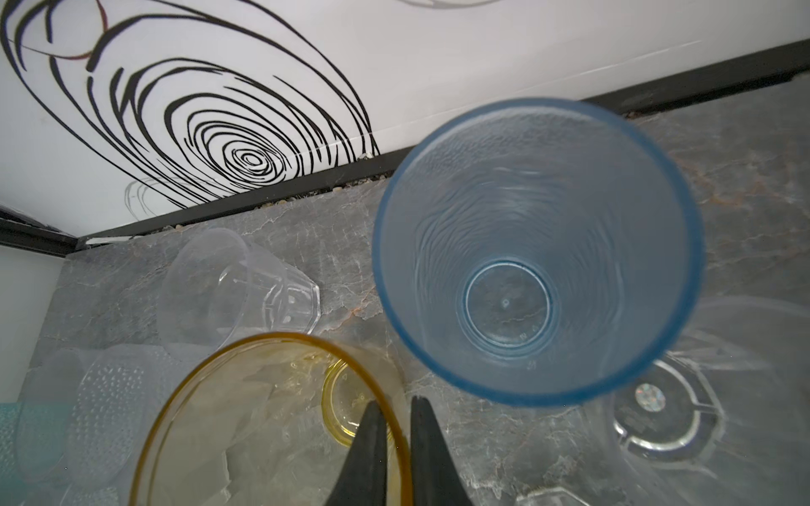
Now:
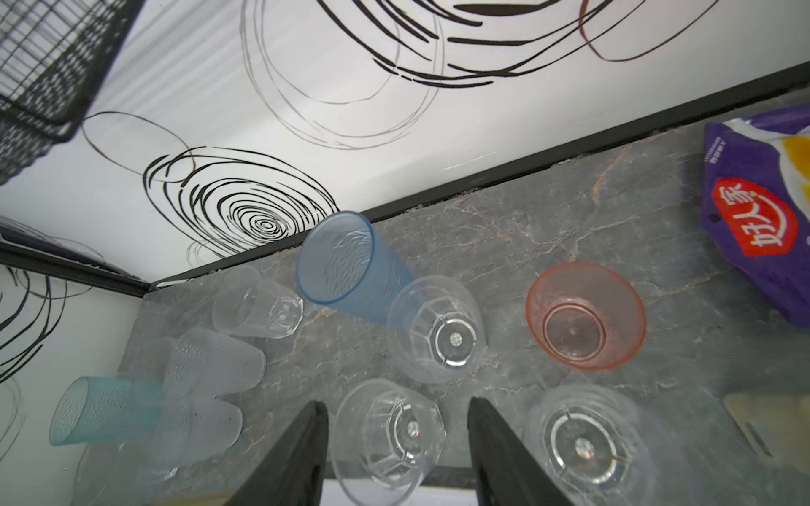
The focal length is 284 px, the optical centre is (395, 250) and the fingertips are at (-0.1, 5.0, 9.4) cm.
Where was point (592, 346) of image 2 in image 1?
out of view
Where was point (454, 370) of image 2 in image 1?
[657, 461]
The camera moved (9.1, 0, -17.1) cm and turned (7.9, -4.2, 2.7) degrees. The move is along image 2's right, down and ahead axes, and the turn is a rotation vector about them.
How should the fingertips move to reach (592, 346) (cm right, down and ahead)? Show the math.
In image 1: out of view, so can't triangulate
Depth ~ 25.7 cm
Right of the camera ~ 17.8 cm
Down from the camera ~ 8.1 cm
From the fingertips = (right, down, depth) - fingertips = (17.8, 8.1, 25.7) - (-0.1, 5.0, 9.4) = (17.9, 3.1, 16.3) cm
Between the fingers? no
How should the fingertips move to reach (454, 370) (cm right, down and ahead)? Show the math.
In image 1: (657, 461)
Lens distortion: small
With the camera's turn undone = (657, 461) rotated by (-7.9, 4.2, -2.7) degrees = (750, 535)
Disparity in x = 750 - 454 = 296 px
Pixels from centre = 750 - 395 = 355 px
Depth = (focal length * move right - pixels from centre * move ahead) / disparity = (284 * 9.1 - 355 * (-17.1)) / 296 = (2584.4 - (-6070.5)) / 296 = 8654.9 / 296 = 29.2 cm
Right of the camera ~ 6.1 cm
Down from the camera ~ 11.5 cm
From the fingertips = (right, down, depth) - fingertips = (6.1, 11.5, 29.2) - (-0.1, 5.0, 9.4) = (6.2, 6.5, 19.8) cm
Between the fingers? no
